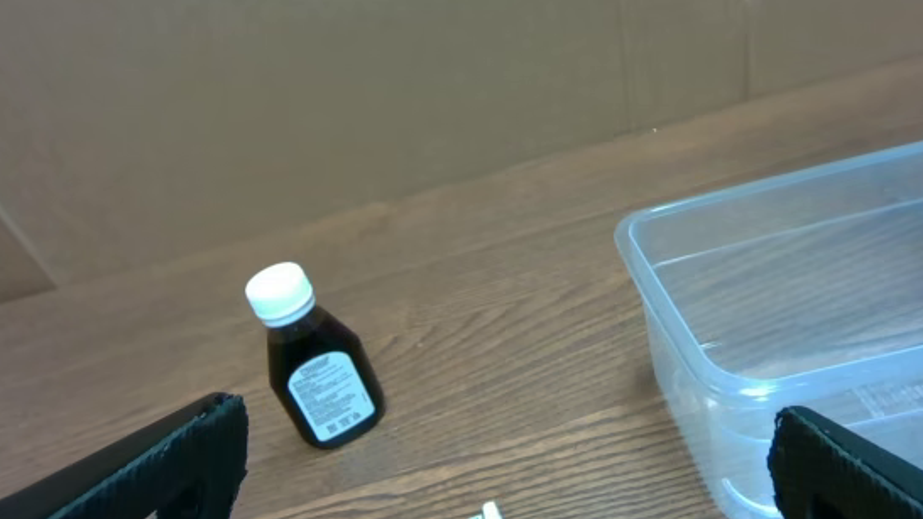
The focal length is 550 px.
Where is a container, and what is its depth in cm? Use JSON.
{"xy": [819, 311], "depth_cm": 32.8}
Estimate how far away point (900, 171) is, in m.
0.311
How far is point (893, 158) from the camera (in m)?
0.304
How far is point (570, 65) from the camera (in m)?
0.580
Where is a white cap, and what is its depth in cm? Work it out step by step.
Location: (278, 288)
Opposite edges: (252, 308), (308, 280)
Size in the image = √((308 − 252)² + (308 − 280)²) = 63 px
True size ≈ 3.0 cm
Depth = focal length × true size ÷ size in the image = 550 × 3.0 ÷ 63 = 26.2 cm
